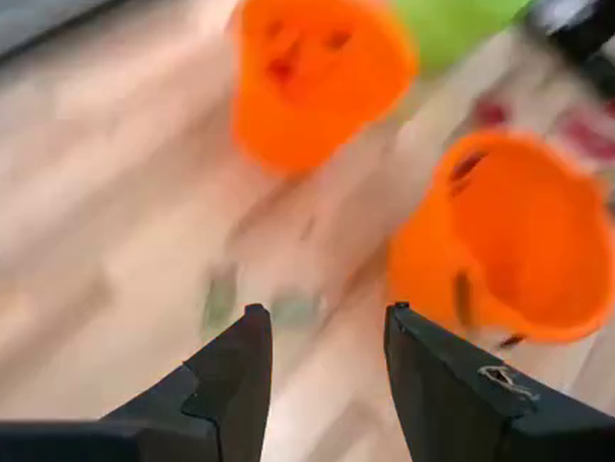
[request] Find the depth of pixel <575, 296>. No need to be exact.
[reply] 0.36 meters.
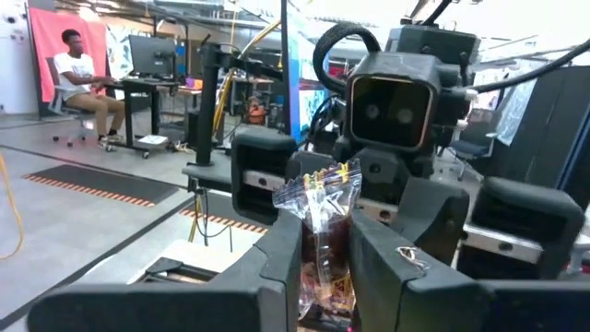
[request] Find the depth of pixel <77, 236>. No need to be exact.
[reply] 2.17 meters.
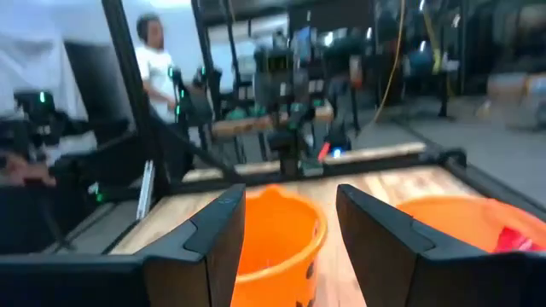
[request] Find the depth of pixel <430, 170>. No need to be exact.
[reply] 0.67 meters.
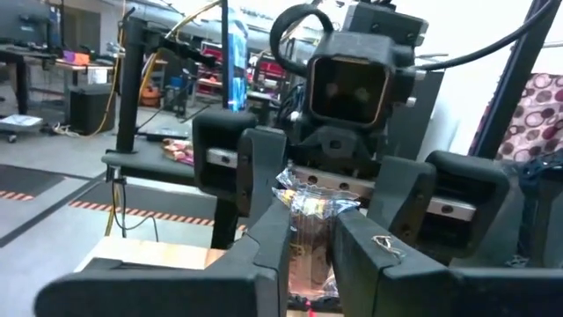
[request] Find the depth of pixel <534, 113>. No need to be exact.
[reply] 2.08 meters.
